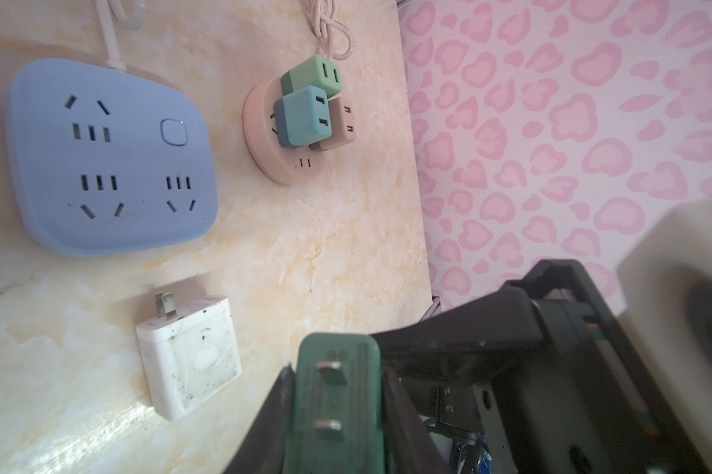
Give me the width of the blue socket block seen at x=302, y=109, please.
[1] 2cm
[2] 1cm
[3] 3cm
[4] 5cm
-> 4
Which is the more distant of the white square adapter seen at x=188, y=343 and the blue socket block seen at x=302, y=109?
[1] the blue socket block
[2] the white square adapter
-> 1
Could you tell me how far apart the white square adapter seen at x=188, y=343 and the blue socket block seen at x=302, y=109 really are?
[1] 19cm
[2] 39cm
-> 1
